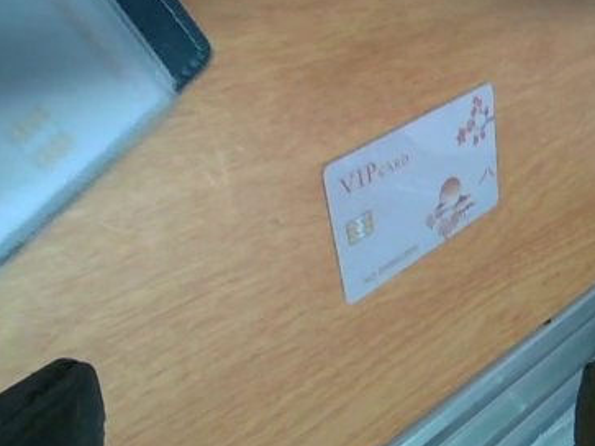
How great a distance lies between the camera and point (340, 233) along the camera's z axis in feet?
0.690

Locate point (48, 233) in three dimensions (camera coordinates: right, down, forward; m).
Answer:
(-0.057, 0.002, 0.151)

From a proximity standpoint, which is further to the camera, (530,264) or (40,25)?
(530,264)

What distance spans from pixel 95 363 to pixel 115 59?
0.079 meters

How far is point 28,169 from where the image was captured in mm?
135

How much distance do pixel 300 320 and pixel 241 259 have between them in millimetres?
35

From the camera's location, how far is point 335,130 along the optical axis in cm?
19.6

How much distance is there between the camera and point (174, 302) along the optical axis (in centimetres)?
17.9

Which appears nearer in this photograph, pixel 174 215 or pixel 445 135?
pixel 174 215

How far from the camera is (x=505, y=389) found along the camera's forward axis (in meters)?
0.312

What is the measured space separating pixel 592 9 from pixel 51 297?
0.801ft

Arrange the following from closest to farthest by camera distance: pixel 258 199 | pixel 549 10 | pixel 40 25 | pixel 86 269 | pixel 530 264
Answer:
pixel 40 25
pixel 86 269
pixel 258 199
pixel 549 10
pixel 530 264

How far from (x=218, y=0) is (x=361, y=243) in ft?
0.314

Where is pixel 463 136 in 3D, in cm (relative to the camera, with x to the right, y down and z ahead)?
(6.2, -3.2, 23.6)

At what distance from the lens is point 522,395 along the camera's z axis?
32.3 cm

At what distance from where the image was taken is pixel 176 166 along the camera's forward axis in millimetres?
167

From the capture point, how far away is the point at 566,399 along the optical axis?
0.356 meters

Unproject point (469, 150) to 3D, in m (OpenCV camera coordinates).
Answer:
(0.066, -0.028, 0.240)

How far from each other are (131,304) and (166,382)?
2.9cm

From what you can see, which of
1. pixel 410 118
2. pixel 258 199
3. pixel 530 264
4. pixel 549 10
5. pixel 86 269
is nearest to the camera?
pixel 86 269

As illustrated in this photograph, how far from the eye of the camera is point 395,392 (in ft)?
0.843

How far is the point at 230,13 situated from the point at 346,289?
0.101m

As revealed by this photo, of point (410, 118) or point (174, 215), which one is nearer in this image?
point (174, 215)
